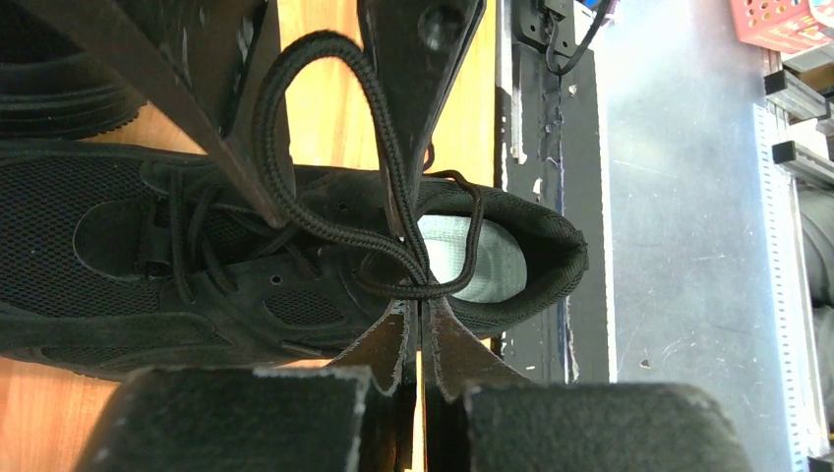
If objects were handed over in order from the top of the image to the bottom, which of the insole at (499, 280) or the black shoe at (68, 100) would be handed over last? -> the insole
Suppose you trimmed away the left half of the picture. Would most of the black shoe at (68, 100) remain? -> no
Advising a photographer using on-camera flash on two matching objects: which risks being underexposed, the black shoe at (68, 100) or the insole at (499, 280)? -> the insole
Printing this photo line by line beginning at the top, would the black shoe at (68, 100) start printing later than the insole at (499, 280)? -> no
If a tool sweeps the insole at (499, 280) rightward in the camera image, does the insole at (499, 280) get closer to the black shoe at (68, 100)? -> no
